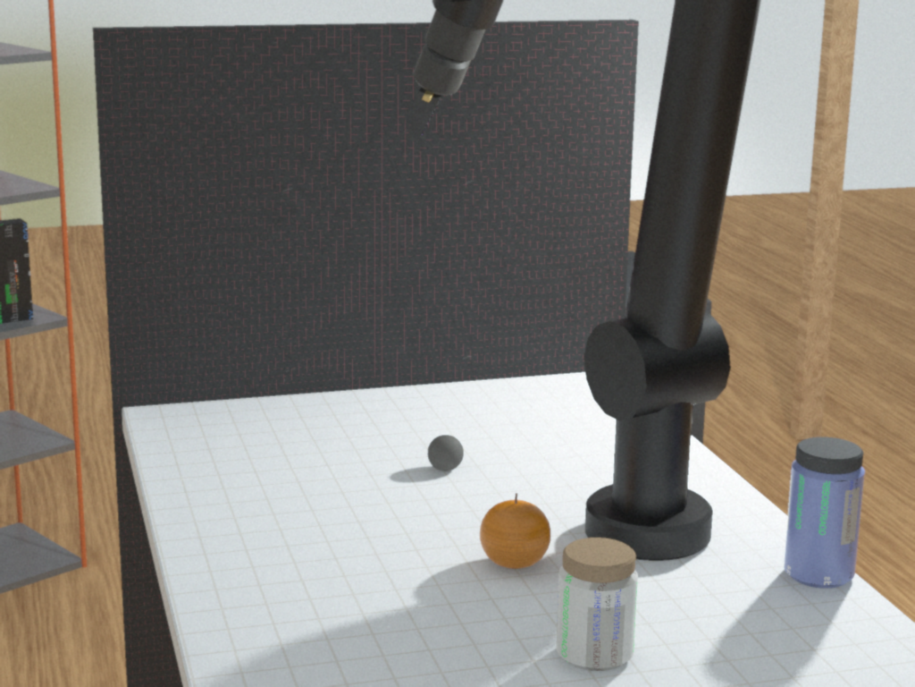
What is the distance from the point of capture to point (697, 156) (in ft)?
4.631

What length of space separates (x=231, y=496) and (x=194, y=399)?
0.304m

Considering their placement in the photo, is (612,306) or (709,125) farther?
(612,306)

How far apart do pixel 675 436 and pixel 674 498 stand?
64 millimetres

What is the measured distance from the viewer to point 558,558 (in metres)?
1.535

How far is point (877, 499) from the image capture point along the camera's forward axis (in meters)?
3.434

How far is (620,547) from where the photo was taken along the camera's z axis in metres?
1.330

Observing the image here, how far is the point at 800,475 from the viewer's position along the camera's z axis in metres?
1.460

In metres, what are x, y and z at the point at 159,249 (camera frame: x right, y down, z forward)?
(-0.350, -0.111, 1.884)

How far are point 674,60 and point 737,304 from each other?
3.567 m

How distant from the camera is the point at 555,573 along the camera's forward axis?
1.502m

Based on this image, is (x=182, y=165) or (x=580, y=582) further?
(x=182, y=165)

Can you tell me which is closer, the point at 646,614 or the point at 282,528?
the point at 646,614

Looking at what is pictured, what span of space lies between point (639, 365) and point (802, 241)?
4384 mm

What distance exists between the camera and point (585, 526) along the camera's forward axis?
1581 millimetres

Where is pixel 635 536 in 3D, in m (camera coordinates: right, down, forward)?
(0.169, 0.183, 1.524)

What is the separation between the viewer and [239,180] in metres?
1.886
